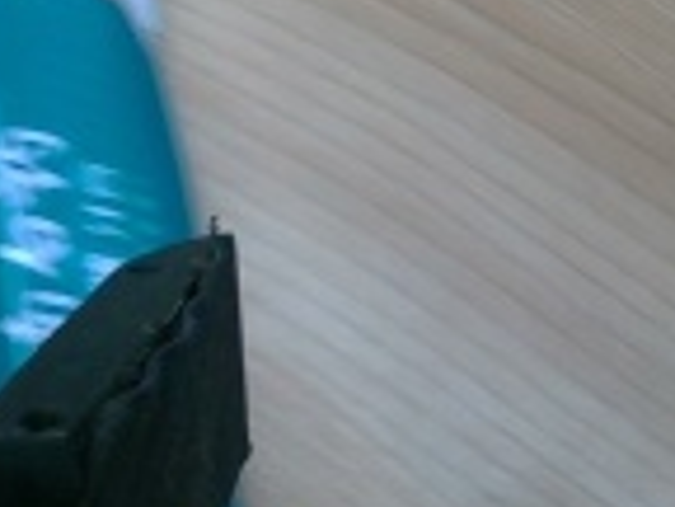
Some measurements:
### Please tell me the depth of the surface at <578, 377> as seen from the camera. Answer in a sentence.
The camera sees the surface at <578, 377> at a depth of 0.17 m.

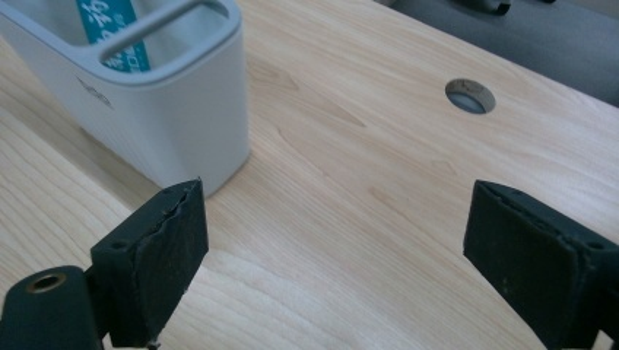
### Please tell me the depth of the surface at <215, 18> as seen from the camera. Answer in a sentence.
The camera sees the surface at <215, 18> at a depth of 0.17 m.

